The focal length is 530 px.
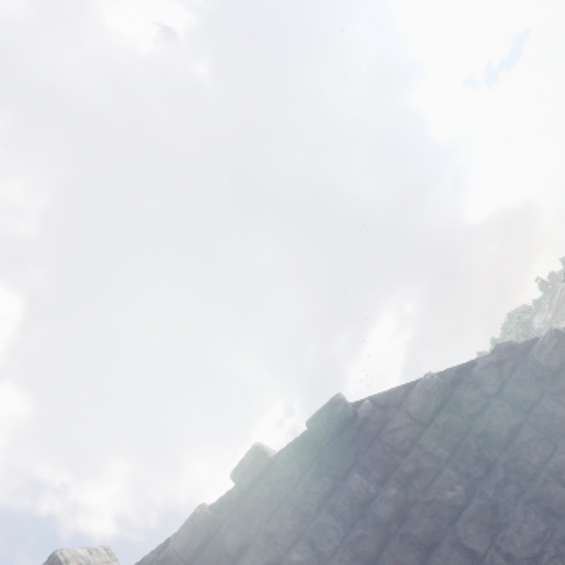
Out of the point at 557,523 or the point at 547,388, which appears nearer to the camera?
the point at 557,523

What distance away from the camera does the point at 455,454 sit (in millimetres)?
7292

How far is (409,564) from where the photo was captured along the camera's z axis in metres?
7.01

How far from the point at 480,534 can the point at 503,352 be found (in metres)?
2.37

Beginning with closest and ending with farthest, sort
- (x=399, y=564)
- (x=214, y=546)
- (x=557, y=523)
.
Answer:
(x=557, y=523)
(x=399, y=564)
(x=214, y=546)

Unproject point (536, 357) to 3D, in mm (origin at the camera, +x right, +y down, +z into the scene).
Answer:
(3622, 1026, 7342)

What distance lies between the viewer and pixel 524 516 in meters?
6.74

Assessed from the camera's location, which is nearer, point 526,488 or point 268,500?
point 526,488

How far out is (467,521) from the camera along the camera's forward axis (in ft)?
22.8

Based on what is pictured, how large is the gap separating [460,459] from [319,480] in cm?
199

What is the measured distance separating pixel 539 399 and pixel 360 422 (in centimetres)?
251

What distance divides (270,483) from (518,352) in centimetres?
406

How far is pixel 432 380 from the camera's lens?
7.72 metres

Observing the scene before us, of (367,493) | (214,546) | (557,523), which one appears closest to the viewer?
(557,523)

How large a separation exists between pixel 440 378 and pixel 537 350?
4.68ft

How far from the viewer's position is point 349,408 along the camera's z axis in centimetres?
796

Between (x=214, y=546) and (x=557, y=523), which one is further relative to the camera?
(x=214, y=546)

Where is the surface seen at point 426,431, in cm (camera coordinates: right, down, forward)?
(206, 204, 754)

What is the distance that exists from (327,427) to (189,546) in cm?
253

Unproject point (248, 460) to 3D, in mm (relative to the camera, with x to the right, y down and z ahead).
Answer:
(-446, 2586, 8278)

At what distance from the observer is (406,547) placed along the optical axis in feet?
23.3

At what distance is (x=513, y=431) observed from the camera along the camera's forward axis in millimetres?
7148

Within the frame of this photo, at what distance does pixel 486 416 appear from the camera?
7331 millimetres
